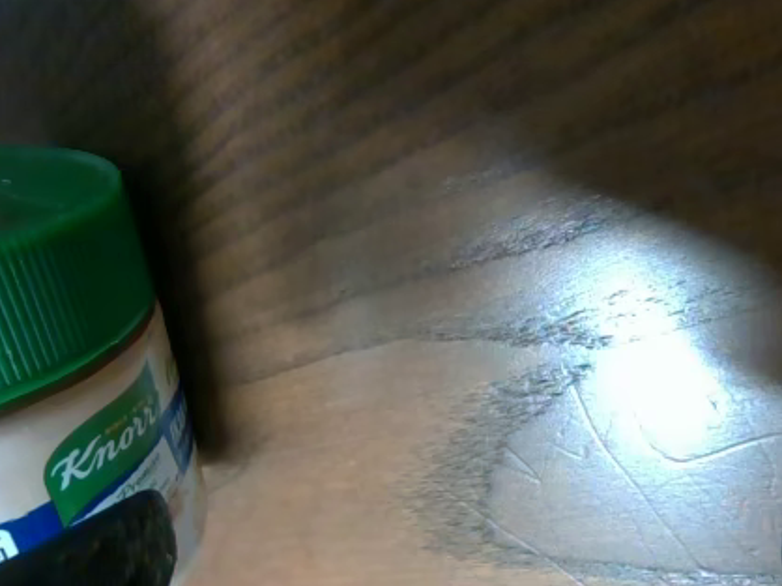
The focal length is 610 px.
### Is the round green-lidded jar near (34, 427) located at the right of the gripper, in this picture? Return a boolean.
False

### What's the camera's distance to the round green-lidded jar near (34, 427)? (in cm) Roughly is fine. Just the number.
9

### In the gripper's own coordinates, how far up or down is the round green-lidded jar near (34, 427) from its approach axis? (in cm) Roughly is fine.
2 up

